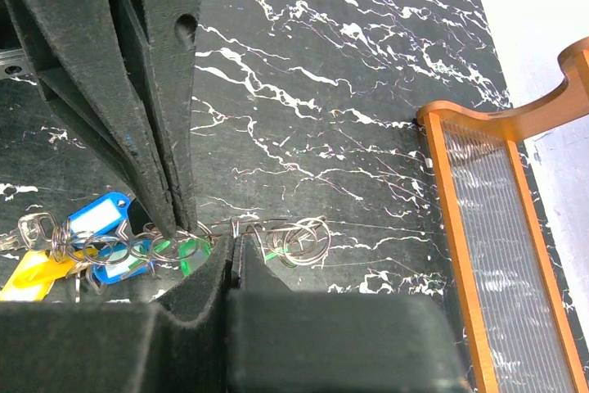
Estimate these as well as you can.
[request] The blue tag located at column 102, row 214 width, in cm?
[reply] 2 cm
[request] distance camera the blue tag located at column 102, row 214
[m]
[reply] 0.23 m
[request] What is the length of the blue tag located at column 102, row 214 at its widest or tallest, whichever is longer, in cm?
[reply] 4 cm
